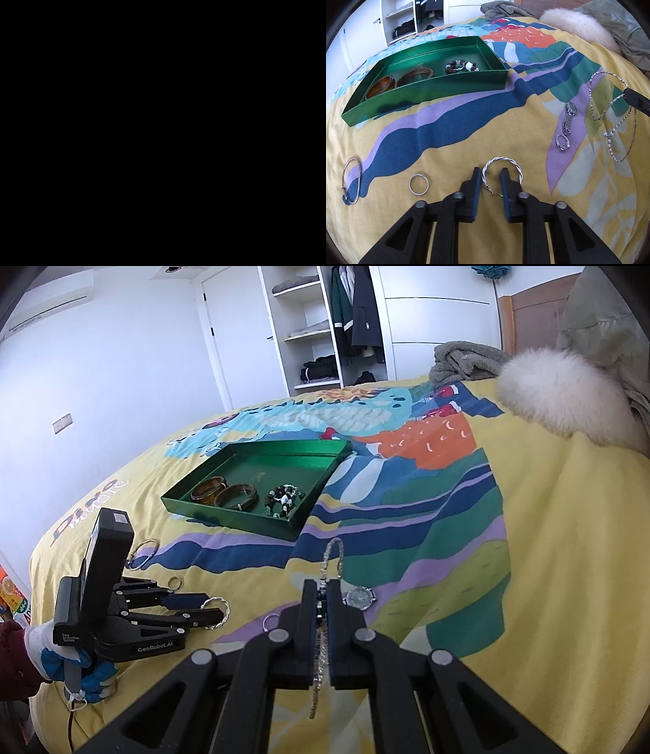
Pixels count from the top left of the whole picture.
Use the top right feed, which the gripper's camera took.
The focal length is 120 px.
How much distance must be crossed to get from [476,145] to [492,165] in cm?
2.5

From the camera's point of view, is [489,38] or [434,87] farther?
[489,38]

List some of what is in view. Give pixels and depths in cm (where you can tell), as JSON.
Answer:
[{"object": "thin bangle", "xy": [352, 180]}, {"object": "twisted silver hoop earring", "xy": [499, 159]}, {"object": "necklace", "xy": [595, 89]}, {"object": "fur-trimmed coat", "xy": [578, 26]}, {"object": "green tray", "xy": [427, 89], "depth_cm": 13.7}, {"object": "plain ring", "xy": [418, 185]}]

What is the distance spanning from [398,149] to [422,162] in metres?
0.035

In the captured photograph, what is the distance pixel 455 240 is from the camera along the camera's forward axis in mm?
45

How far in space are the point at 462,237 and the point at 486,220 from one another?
1.00 inches

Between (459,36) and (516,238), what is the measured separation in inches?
20.93

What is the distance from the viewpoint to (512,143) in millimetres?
125

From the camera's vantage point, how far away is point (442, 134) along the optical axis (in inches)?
4.90

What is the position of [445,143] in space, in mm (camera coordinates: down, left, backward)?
(5, 46, -120)

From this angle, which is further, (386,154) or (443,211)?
(386,154)

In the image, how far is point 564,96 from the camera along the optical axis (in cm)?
17.1

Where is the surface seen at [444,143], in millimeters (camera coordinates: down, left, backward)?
(5, 46, -120)

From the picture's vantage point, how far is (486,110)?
0.145 metres

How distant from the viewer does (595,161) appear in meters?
0.111

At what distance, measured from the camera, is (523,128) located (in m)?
0.135

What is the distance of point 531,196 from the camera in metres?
0.076

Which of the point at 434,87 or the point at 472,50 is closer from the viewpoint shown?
the point at 434,87
